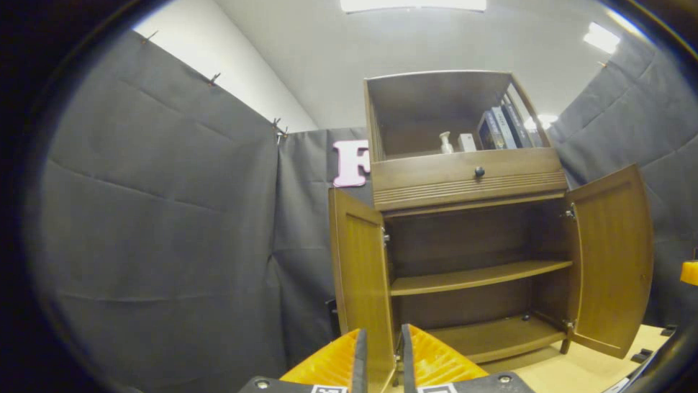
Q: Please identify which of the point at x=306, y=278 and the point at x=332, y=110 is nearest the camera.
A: It looks like the point at x=306, y=278 is nearer.
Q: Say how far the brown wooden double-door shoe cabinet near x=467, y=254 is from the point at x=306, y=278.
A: They're about 0.915 metres apart.
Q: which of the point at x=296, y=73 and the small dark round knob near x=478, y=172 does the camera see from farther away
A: It would be the point at x=296, y=73.
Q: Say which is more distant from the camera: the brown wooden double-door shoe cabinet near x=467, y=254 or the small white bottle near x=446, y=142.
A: My answer is the small white bottle.
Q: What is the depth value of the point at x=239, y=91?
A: Approximately 1.777 metres.
